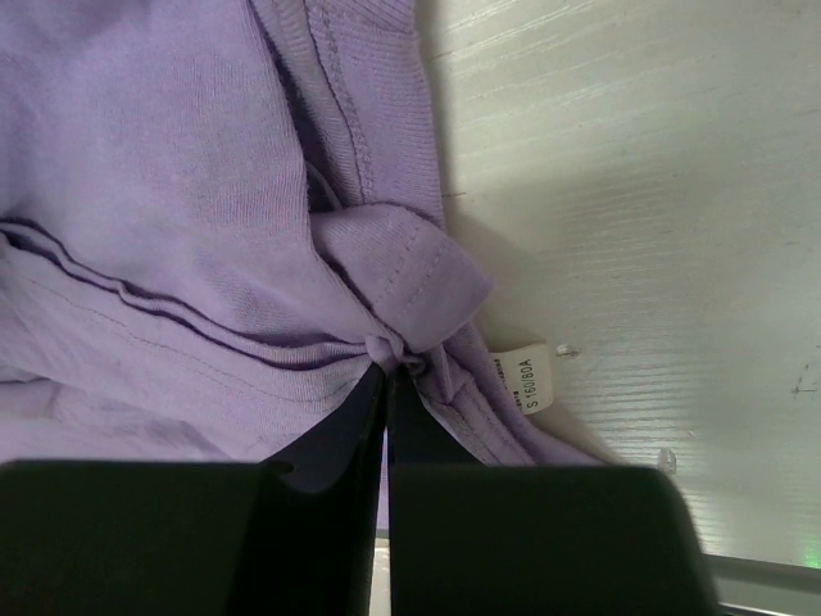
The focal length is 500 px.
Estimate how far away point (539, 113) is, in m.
0.086
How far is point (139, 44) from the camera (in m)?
0.098
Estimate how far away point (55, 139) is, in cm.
12.2
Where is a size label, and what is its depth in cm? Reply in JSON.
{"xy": [522, 380], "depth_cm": 13.4}
